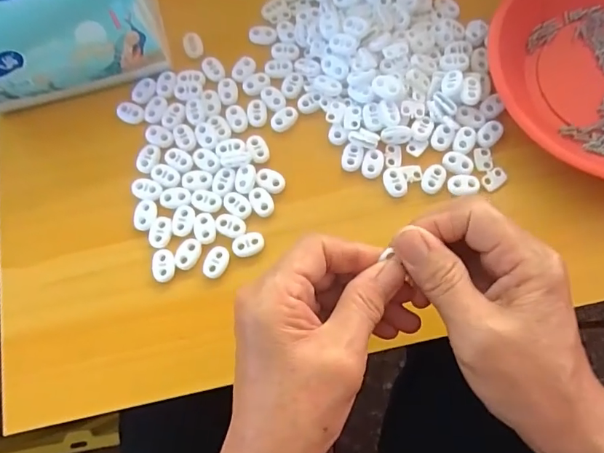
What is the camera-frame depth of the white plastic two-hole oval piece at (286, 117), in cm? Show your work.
Opposite edges: (271, 128), (297, 111)
True span across the line of sight ≈ 2.3 cm
Span in the image = √((297 - 271)² + (128 - 111)²) = 31 px
Focal length ≈ 470 px
Depth = focal length × true span / span in the image = 470 × 2.3 / 31 = 34.9 cm
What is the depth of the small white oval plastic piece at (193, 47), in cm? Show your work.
Opposite edges: (193, 32), (193, 58)
True span across the line of sight ≈ 2.2 cm
Span in the image = 58 - 32 = 26 px
Depth = focal length × true span / span in the image = 470 × 2.2 / 26 = 39.8 cm
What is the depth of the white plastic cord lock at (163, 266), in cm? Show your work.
Opposite edges: (163, 248), (163, 282)
True span across the line of sight ≈ 2.4 cm
Span in the image = 282 - 248 = 34 px
Depth = focal length × true span / span in the image = 470 × 2.4 / 34 = 33.2 cm
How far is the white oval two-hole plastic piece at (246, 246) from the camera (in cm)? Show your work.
Opposite edges: (231, 244), (264, 244)
True span across the line of sight ≈ 2.3 cm
Span in the image = 264 - 231 = 33 px
Depth = focal length × true span / span in the image = 470 × 2.3 / 33 = 32.8 cm
